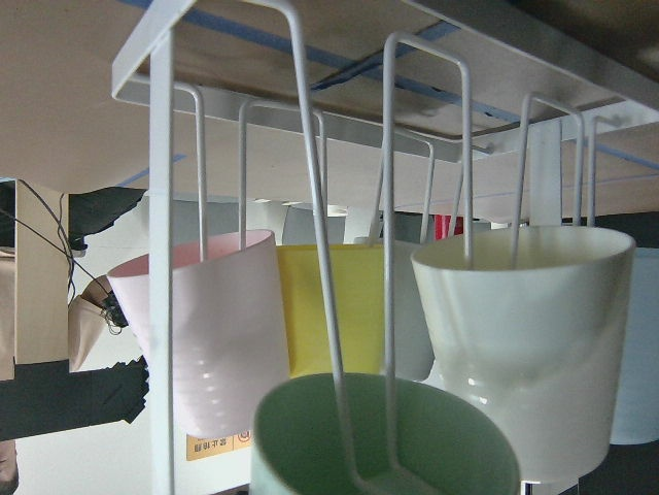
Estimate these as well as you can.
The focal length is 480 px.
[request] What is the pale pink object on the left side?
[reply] A cup
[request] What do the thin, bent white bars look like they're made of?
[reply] Painted metal
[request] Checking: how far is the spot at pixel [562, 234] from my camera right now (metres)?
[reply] 0.204 metres
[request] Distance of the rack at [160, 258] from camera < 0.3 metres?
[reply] Yes
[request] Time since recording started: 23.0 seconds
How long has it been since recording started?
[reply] 23.0 seconds
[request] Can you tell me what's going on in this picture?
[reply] Several pastel-coloured cups, including pink, yellow, cream and green ones, are on a white wire rack with a brown surface marked with blue tape above them.
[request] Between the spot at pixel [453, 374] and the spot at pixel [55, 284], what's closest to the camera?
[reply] The spot at pixel [453, 374]
